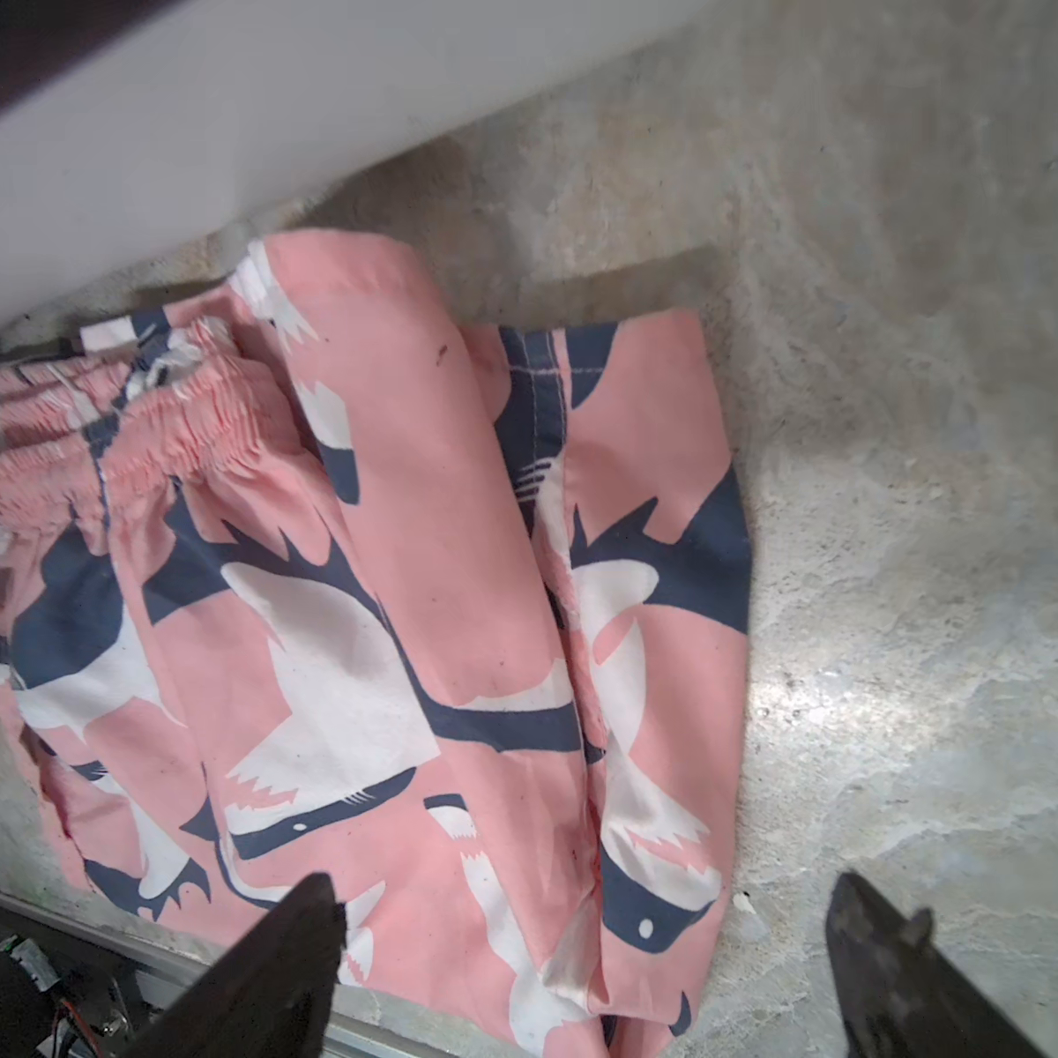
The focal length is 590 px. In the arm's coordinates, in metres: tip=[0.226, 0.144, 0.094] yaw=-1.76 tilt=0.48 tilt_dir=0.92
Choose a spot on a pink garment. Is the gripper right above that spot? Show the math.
Pink garment: pixel (192, 509)
Spot straight below the gripper: (674, 712)
Gap right in the picture: about -0.140 m
Gap up in the picture: about 0.044 m
Picture right, in the arm's axes = (cos(yaw), sin(yaw)) = (cos(-1.76), sin(-1.76)) = (-0.188, -0.982)
Picture up, in the arm's axes = (-sin(yaw), cos(yaw)) = (0.982, -0.188)
Move = gap right * picture right + gap up * picture up = -0.140 * (-0.188, -0.982) + 0.044 * (0.982, -0.188) = (0.070, 0.129) m
Target = tip + move = (0.226, 0.144) + (0.070, 0.129) = (0.296, 0.273) m
Length of the move = sqrt(0.070^2 + 0.129^2) = 0.147 m
Lined up (within 0.02 m)? 0.147 >= 0.02, so no
